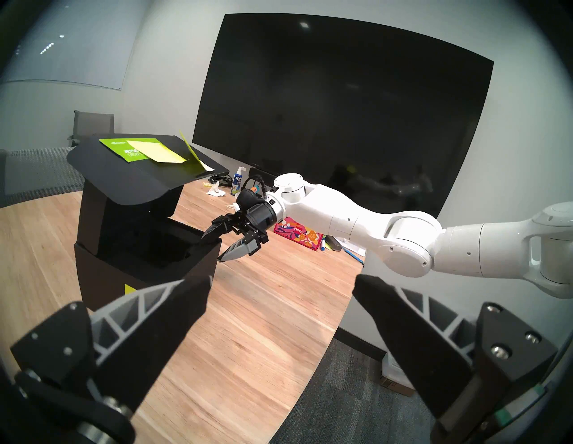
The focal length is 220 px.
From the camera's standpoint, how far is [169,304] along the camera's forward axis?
3.12 inches

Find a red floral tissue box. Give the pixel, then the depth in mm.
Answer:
(298, 232), 1018 mm

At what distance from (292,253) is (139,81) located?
2374 millimetres

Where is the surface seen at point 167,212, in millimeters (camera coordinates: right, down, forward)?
(-296, -20, 530)

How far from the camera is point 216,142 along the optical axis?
1485 mm

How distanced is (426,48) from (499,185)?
0.772 meters

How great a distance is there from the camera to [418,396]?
1.188 meters

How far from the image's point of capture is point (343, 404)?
1072mm

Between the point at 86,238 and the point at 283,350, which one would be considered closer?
the point at 86,238

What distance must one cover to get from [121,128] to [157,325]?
293.2 cm

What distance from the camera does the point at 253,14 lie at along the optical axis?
118.6 cm

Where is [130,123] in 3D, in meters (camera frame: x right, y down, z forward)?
(-1.639, -1.032, 2.062)

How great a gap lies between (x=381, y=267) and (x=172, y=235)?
1.207m

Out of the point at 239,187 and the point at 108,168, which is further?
the point at 239,187

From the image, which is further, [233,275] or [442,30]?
[442,30]

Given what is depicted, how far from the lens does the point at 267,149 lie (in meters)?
1.331

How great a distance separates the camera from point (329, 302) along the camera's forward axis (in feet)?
2.258

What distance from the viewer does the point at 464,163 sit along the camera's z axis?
0.980 meters
